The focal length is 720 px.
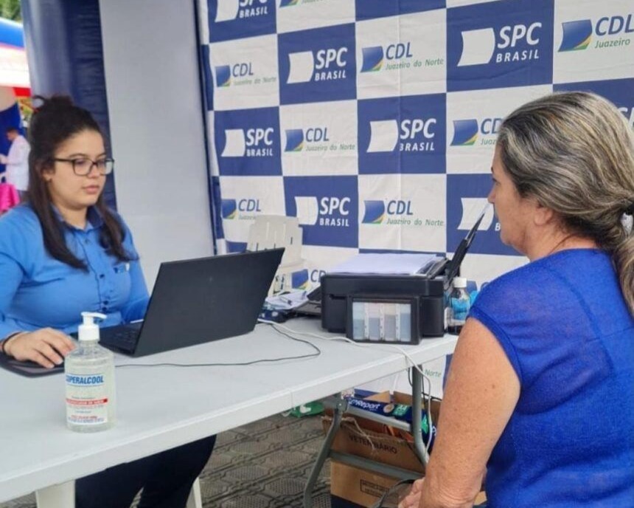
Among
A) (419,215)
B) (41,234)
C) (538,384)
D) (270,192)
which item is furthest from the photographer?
(270,192)

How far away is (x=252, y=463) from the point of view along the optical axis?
2.83 m

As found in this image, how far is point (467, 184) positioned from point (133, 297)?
1.51 meters

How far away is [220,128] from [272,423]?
1619mm

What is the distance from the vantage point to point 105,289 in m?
1.93

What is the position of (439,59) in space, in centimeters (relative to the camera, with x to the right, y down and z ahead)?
(51, -81, 298)

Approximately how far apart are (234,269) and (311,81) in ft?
6.61

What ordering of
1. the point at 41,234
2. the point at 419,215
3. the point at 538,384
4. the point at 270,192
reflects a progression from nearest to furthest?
the point at 538,384, the point at 41,234, the point at 419,215, the point at 270,192

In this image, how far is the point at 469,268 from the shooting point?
2.99 m

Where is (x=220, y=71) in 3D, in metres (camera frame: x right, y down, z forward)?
(-0.52, -0.97, 3.84)

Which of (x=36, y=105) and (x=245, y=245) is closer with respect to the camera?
(x=36, y=105)

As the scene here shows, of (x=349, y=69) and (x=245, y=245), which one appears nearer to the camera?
(x=349, y=69)

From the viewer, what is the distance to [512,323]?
3.15ft

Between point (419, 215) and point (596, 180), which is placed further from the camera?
point (419, 215)

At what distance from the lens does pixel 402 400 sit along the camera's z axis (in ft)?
7.97

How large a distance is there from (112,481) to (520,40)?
2161 mm

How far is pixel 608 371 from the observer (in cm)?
99

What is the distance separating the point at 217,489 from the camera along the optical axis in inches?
102

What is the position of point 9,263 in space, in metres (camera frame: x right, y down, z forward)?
(-0.75, 0.02, 1.76)

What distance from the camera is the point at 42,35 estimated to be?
323 cm

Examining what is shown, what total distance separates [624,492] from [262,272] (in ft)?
3.08

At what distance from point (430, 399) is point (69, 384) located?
1.35 meters

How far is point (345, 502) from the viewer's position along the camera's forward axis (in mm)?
2307
